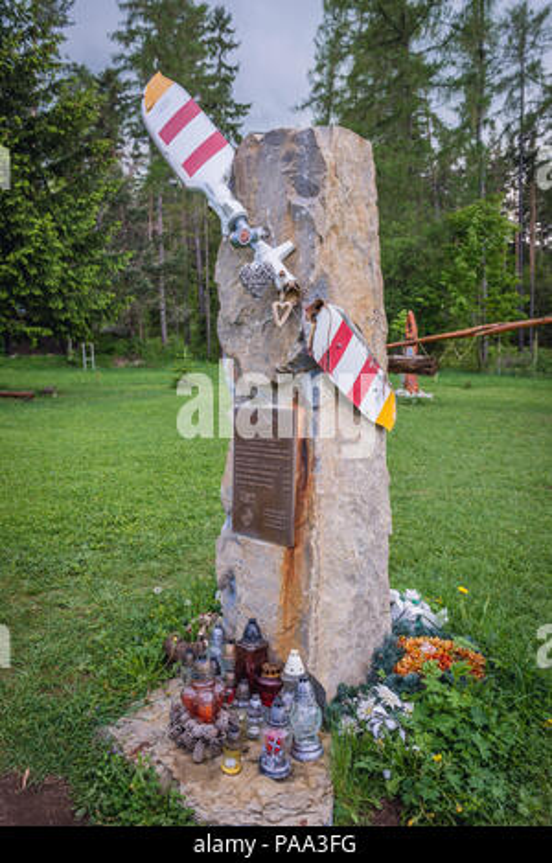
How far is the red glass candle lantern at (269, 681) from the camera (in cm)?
292.4
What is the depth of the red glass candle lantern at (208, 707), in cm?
275.8
